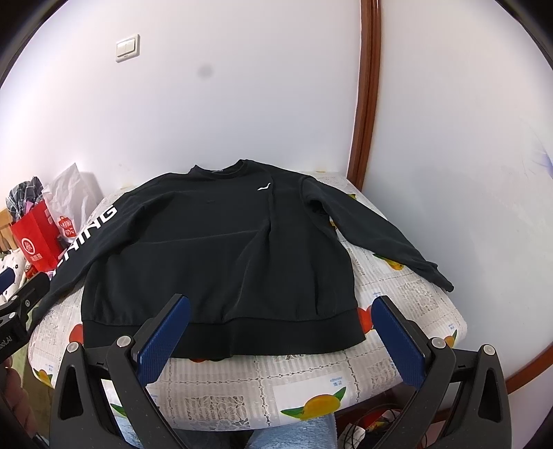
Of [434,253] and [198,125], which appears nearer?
[434,253]

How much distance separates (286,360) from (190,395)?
0.480ft

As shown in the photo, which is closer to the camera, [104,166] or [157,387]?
[157,387]

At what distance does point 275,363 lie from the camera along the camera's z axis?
26.1 centimetres

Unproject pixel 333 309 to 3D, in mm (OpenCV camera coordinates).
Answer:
(84, 116, 319)

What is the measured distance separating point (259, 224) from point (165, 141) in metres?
0.452

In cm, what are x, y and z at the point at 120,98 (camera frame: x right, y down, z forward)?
(-52.3, -45.1, 44.5)

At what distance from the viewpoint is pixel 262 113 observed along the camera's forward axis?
1.957ft

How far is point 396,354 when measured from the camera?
75mm

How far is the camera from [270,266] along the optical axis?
15.37 inches

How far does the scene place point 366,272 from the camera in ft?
1.338

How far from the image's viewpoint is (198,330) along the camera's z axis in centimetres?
28.3

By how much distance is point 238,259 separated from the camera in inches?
15.47

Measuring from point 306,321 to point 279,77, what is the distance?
0.657 m

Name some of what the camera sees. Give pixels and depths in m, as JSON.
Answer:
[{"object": "fruit-print cloth", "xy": [311, 390], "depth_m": 0.228}, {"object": "black sweatshirt", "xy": [214, 248], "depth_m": 0.414}]

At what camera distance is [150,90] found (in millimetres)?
464

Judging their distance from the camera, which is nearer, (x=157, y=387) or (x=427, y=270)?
(x=157, y=387)

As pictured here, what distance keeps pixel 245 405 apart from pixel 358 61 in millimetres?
903
